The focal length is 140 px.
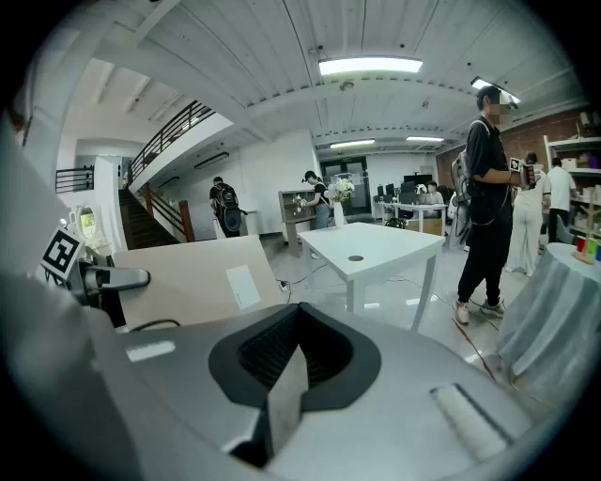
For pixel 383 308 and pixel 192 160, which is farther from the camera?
pixel 192 160

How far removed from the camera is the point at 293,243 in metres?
2.792

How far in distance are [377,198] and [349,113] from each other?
3.118m

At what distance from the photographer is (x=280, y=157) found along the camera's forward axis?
3.306 m

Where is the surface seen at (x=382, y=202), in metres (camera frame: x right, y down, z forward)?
(2.474, -1.033, 3.928)

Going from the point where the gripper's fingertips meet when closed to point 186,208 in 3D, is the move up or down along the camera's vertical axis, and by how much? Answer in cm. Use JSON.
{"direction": "up", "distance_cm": 72.5}

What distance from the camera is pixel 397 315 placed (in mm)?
1016

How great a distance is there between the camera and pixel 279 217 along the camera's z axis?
3689mm

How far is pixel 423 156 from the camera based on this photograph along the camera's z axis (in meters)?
4.082

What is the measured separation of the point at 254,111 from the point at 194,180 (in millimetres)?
3394

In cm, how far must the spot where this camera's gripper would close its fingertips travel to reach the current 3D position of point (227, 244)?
27.5

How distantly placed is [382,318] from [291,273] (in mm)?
1390

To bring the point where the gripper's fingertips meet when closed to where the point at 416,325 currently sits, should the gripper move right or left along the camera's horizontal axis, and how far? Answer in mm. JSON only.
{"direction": "right", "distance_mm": 750}

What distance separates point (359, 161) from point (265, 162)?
3501 millimetres

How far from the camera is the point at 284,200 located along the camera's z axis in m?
2.747

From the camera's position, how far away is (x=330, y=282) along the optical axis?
5.705ft

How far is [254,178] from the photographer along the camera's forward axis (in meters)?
3.548

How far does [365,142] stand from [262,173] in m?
2.822

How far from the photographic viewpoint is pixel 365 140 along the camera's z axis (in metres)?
3.069

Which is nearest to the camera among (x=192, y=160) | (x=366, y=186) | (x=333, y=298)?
(x=333, y=298)

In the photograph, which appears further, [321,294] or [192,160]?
[192,160]

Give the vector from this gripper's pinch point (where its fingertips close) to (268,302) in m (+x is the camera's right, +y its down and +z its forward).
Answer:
(-0.075, 0.108, 0.220)

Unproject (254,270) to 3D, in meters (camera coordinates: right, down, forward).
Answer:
(-0.117, 0.085, 0.345)

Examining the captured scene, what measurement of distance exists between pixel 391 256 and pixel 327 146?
4.796 meters

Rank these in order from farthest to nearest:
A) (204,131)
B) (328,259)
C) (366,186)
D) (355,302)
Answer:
(366,186) > (204,131) > (328,259) > (355,302)

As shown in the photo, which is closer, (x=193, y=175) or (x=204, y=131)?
(x=204, y=131)

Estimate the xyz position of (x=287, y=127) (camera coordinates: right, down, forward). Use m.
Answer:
(-0.323, -2.603, 2.899)
